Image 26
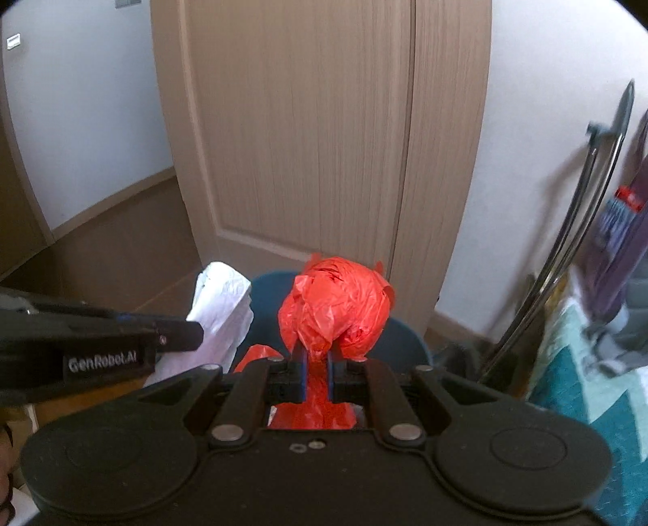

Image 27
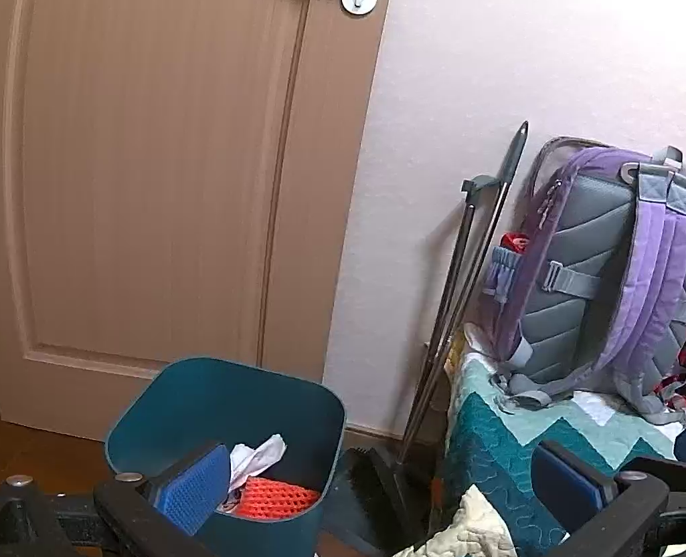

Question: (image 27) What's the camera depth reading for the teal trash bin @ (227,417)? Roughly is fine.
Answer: 63 centimetres

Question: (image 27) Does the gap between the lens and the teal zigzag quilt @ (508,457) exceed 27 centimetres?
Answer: Yep

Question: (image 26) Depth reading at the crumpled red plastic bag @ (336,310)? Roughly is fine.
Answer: 14 centimetres

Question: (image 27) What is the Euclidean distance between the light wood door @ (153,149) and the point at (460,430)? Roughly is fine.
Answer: 68 centimetres

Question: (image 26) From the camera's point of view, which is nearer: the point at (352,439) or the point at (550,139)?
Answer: The point at (352,439)

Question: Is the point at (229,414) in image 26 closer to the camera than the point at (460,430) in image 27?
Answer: Yep

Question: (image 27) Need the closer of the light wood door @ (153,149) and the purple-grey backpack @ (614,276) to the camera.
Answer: The purple-grey backpack

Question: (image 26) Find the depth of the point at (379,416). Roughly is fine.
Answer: 6 centimetres

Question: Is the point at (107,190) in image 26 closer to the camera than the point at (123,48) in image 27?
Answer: Nope

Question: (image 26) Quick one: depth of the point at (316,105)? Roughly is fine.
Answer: 52 centimetres

